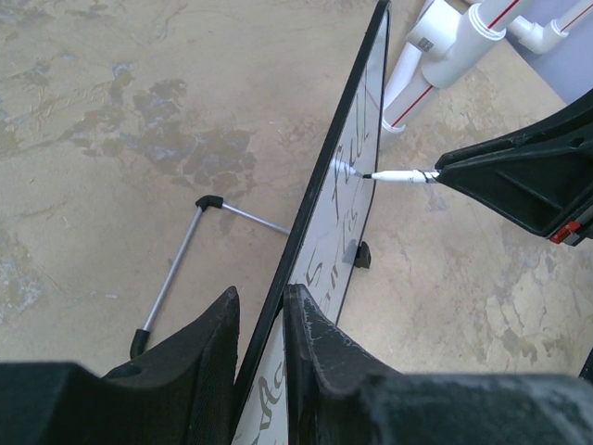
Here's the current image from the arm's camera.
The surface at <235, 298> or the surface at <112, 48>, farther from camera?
The surface at <112, 48> is further away.
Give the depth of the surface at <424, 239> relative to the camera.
Estimated at 440mm.
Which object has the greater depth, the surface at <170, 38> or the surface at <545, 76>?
The surface at <545, 76> is further away.
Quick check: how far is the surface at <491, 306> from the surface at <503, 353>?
Approximately 50mm.
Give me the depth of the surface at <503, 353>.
Somewhere near 421mm.
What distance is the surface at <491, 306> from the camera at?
I'd estimate 438mm.
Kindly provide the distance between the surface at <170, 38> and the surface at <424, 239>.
352mm
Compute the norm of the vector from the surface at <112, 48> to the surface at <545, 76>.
It's about 671mm.
